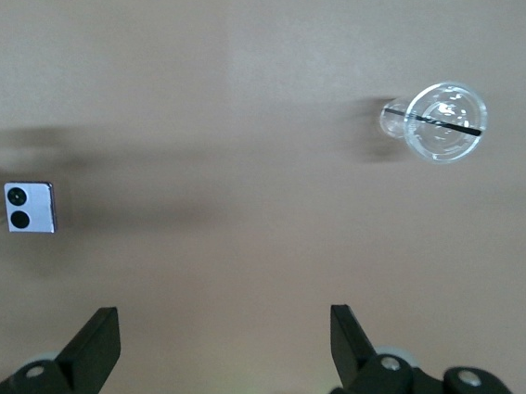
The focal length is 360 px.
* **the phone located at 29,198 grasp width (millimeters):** 79
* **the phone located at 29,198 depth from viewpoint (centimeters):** 58
